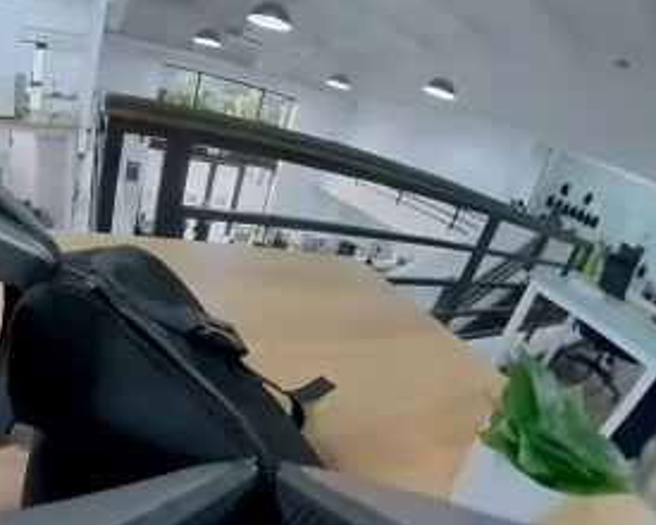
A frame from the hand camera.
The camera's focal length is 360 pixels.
Depth reading at pixel 397,1? (in meters) Tell me briefly.

Maybe 4.80 m.

Could you estimate how far pixel 339,399 is from the camera? (in meters) Answer in a sentence.

That's 0.42 m.

Pixel 516,87 vs pixel 487,227: how much deeper into the scene is the first? (in meters) Tell me briefly.

Just about 3.82 m.

For this image, is pixel 499,378 less than 1.5 m away from the camera?

yes

Distance of pixel 175,292 from the lens? (in meters) Tell me briefly.

About 0.24 m from the camera.

